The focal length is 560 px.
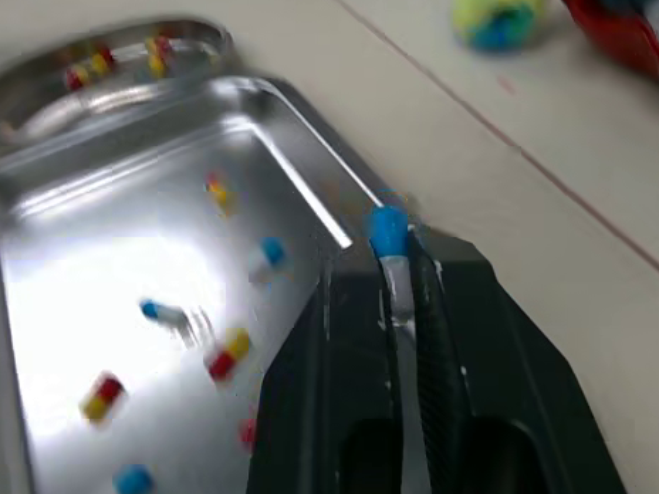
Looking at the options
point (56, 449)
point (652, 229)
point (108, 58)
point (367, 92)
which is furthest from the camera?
point (108, 58)

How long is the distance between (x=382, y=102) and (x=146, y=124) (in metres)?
0.15

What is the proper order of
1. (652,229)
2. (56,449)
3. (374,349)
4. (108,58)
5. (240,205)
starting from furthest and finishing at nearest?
(108,58) → (240,205) → (652,229) → (56,449) → (374,349)

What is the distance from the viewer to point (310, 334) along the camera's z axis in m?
0.07

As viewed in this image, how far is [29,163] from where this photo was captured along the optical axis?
318 mm

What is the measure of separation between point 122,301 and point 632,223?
0.802 ft

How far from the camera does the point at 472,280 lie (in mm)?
74

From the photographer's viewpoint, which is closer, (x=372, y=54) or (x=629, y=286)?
(x=629, y=286)

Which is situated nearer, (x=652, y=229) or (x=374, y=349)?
(x=374, y=349)

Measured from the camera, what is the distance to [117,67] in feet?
1.36

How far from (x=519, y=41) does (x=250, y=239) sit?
22.1 cm

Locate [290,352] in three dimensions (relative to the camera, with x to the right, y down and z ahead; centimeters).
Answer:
(-0.5, 1.3, 6.9)

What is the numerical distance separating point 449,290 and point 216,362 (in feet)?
0.60

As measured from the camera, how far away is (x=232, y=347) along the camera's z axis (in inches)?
9.50

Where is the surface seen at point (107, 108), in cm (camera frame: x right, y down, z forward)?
(-15.4, -9.6, 38.1)

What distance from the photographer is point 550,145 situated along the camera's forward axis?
30.0 centimetres

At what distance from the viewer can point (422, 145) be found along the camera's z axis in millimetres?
312

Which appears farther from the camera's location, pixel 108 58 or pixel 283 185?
pixel 108 58

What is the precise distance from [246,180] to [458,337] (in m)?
0.26

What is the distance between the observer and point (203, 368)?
0.24 meters

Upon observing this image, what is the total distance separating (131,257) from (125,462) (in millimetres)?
107

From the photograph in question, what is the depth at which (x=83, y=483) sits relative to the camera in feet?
0.69

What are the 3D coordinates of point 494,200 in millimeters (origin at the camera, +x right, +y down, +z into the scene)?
(83, -23, 277)
